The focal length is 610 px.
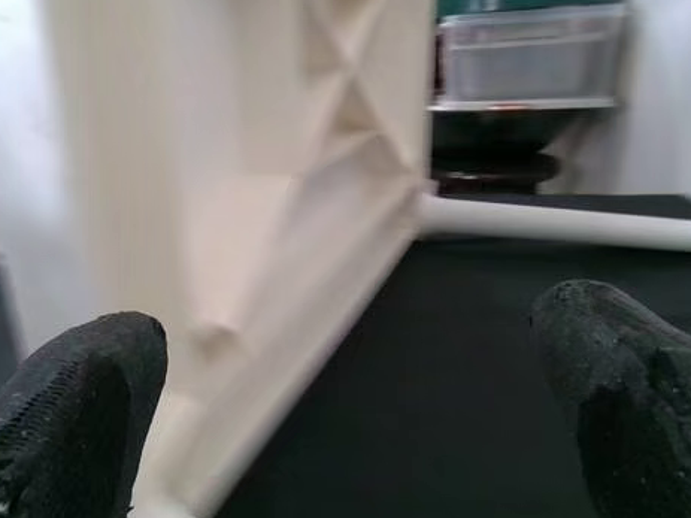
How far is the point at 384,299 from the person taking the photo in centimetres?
47.2

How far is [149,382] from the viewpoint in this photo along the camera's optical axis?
9.1cm

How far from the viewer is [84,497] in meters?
0.069

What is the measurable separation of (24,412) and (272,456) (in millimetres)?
252

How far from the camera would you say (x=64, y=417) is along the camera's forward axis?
66 millimetres

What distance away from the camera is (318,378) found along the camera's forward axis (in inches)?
14.44

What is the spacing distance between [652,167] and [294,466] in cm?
77.4

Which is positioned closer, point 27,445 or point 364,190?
point 27,445

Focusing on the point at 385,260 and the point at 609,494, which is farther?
the point at 385,260

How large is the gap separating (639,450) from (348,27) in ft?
1.025

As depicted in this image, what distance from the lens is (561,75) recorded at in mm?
1003

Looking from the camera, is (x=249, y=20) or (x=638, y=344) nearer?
(x=638, y=344)

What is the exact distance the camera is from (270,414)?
320 mm

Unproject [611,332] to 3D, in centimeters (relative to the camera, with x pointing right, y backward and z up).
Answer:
(3.5, -8.3, -1.0)

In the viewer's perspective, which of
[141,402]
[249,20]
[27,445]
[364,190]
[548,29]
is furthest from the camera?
[548,29]

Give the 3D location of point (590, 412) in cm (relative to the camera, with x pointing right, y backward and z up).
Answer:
(3.3, -8.4, -2.1)

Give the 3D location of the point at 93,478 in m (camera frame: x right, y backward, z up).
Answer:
(-0.031, -0.071, -0.027)

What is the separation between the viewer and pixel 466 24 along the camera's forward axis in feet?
3.272

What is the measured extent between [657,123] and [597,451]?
91.1 cm

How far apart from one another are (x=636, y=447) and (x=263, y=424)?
10.08 inches

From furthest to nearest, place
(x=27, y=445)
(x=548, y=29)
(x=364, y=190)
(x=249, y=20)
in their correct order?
(x=548, y=29) → (x=364, y=190) → (x=249, y=20) → (x=27, y=445)

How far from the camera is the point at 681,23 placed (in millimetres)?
836

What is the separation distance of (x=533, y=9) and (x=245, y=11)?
2.809 ft
